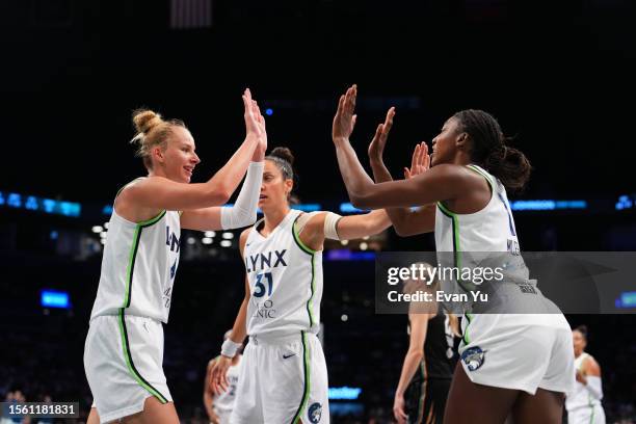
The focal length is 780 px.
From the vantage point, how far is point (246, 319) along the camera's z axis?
5086 mm

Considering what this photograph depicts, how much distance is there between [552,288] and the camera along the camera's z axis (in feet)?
59.0

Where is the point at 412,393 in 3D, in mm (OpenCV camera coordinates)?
(740, 1426, 6141)

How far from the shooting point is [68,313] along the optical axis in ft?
103

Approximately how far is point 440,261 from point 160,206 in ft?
4.74

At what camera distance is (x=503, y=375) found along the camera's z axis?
10.1 feet

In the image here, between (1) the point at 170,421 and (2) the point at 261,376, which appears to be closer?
(1) the point at 170,421

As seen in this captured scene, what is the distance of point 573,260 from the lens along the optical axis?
21062 millimetres

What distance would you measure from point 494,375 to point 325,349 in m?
24.6

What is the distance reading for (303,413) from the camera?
15.0ft

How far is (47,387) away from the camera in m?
25.2

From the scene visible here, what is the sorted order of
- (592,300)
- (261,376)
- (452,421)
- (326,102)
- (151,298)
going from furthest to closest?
(326,102) > (592,300) > (261,376) > (151,298) > (452,421)

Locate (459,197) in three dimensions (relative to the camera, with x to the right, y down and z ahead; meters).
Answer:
(0.60, -0.06, 3.30)

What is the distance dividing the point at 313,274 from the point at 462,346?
5.80ft

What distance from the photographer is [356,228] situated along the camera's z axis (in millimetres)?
4762

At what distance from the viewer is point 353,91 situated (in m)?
3.82

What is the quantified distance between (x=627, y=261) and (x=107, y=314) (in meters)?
14.3

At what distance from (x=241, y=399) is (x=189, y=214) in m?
1.16

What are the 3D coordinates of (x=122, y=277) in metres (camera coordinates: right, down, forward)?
(-0.98, 0.33, 3.89)

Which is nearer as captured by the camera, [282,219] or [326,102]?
[282,219]

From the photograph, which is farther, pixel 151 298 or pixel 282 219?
pixel 282 219

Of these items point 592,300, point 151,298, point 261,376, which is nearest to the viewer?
point 151,298

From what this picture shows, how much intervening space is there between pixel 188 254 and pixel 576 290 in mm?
17636
